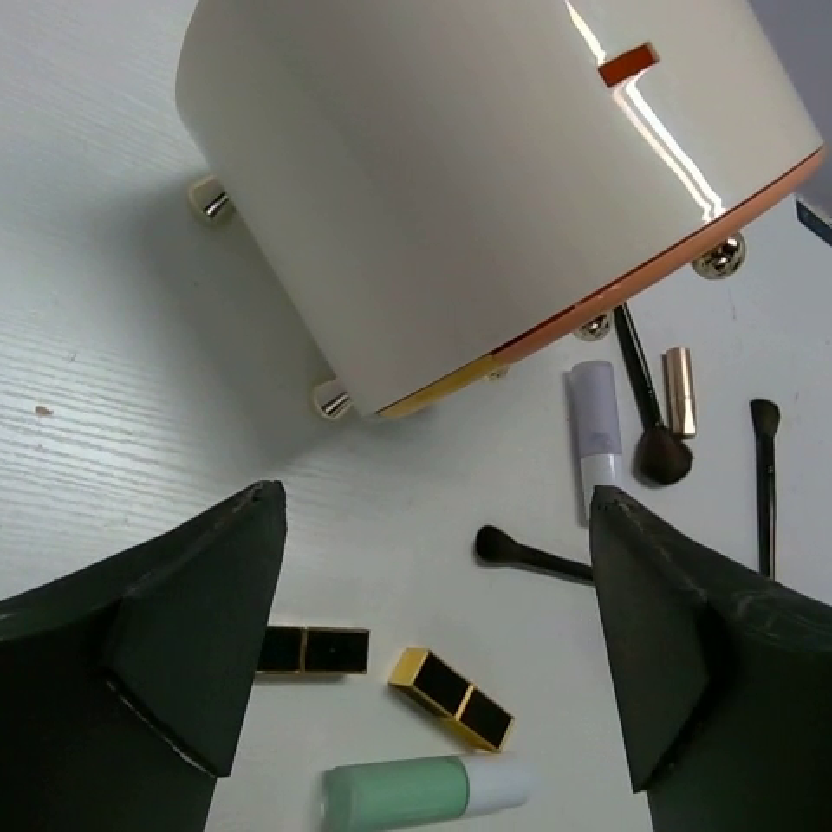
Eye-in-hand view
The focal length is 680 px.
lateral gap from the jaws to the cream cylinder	right by 0.004 m
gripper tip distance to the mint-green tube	0.258 m
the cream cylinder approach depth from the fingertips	0.122 m
